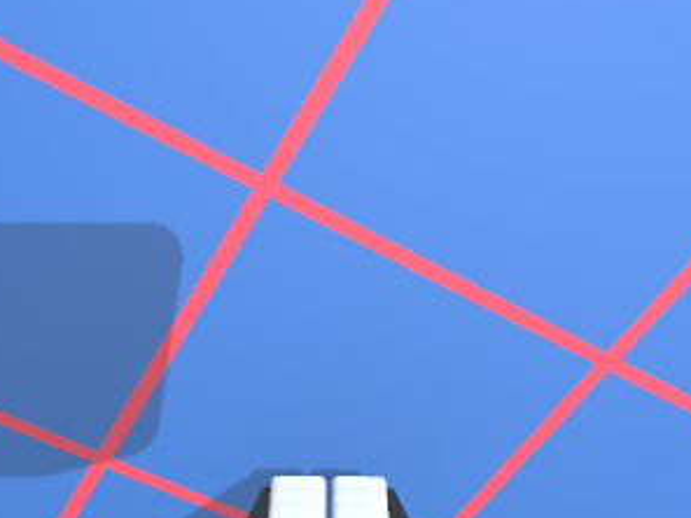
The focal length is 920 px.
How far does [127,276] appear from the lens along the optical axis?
0.366 ft

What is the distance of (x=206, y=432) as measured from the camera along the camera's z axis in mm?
124

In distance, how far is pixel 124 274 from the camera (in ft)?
0.365

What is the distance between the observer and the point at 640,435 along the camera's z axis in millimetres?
123

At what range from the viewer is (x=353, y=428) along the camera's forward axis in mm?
123

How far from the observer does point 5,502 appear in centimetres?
13.2

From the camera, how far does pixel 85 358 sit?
11.8 centimetres

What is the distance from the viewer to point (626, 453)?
0.410 feet
